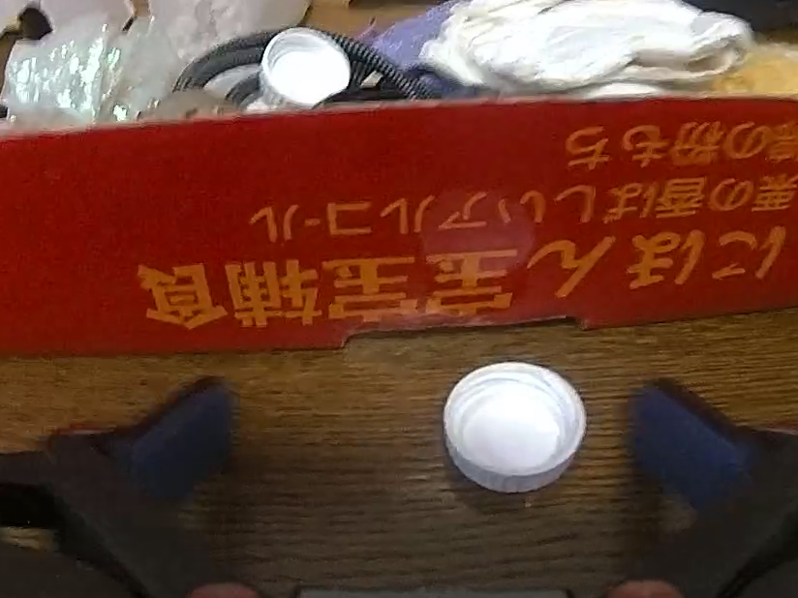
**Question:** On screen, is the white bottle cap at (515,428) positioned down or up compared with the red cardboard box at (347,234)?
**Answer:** down

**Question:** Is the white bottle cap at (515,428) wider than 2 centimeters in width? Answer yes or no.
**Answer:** Yes

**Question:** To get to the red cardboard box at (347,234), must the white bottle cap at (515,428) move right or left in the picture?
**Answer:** left

